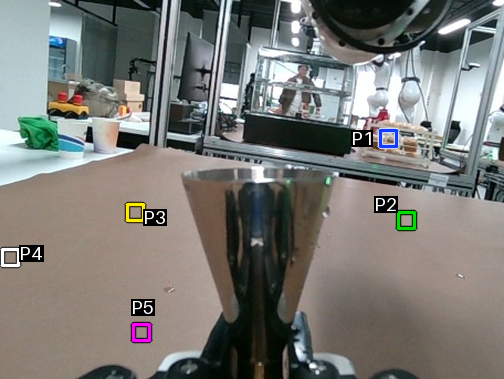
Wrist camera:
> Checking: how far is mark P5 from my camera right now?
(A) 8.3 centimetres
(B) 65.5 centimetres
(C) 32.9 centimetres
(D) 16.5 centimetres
(C) 32.9 centimetres
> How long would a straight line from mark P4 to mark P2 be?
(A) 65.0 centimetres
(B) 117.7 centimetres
(A) 65.0 centimetres
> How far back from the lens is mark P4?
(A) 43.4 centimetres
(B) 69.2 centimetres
(A) 43.4 centimetres
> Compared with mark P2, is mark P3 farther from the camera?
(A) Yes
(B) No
(B) No
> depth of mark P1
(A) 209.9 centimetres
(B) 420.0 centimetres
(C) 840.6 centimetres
(A) 209.9 centimetres
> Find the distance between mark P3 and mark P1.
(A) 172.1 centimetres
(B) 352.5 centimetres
(A) 172.1 centimetres
